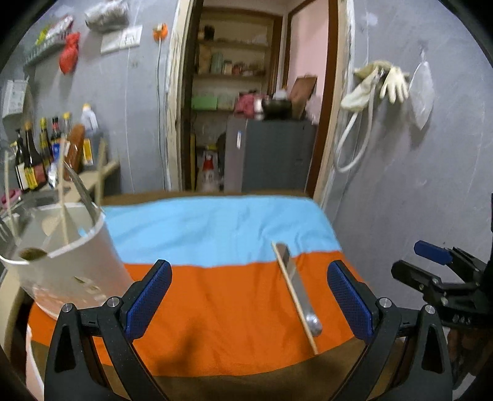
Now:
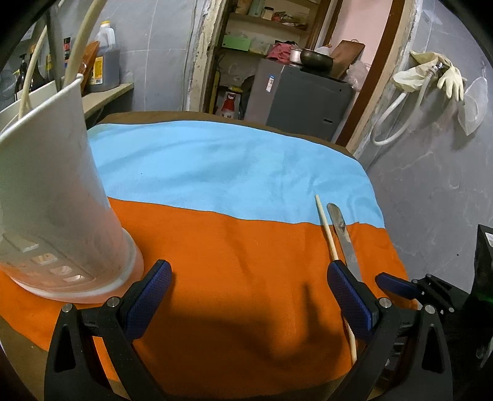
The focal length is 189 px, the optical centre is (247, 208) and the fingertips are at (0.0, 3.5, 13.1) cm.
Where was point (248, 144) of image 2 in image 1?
[210, 211]
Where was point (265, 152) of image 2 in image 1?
[224, 214]
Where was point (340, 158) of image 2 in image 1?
[290, 203]
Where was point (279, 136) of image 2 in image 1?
[234, 200]
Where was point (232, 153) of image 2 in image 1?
[199, 220]
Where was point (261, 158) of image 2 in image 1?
[220, 220]
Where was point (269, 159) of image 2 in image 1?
[227, 219]
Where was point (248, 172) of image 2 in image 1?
[211, 233]
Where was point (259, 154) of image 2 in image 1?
[219, 217]
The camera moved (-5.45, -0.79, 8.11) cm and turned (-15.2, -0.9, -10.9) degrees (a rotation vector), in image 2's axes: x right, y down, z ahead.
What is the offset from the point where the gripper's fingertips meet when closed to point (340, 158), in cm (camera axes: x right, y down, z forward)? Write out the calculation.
Match in image 1: (290, 203)
Lens distortion: too large to triangulate
Estimated depth ≈ 29.3 cm
Right of the camera ≈ 16.1 cm
Down from the camera ≈ -8.7 cm
Offset = (right, down, depth) − fingertips = (16.1, -8.7, 29.3) − (0.0, 3.5, 13.1) = (16.1, -12.2, 16.2) cm
Between the fingers? no
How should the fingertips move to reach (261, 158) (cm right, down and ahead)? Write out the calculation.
Match in image 1: (220, 220)
Lens distortion: small
Corrected for the turn = (220, 220) rotated by (15.2, 0.9, 10.9) degrees = (225, 164)
Shift in x = 225 − 261 = -36 px
Pixels from centre = 225 − 247 = -22 px
Depth = (focal length × move right − pixels from centre × move ahead) ÷ shift = (189 × (-5.45) − (-22) × 8.11) ÷ (-36) = (-1030.05 − (-178.42)) ÷ (-36) = -851.63 ÷ (-36) = 23.7 cm
Right of the camera = (x − centre x) × depth ÷ focal length = (261 − 247) × 23.7 ÷ 189 = 1.8 cm
Down from the camera = (y − centre y) × depth ÷ focal length = (158 − 208) × 23.7 ÷ 189 = -6.3 cm
Offset = (right, down, depth) − fingertips = (1.8, -6.3, 23.7) − (0.0, 3.5, 13.1) = (1.8, -9.8, 10.6) cm
Between the fingers? no
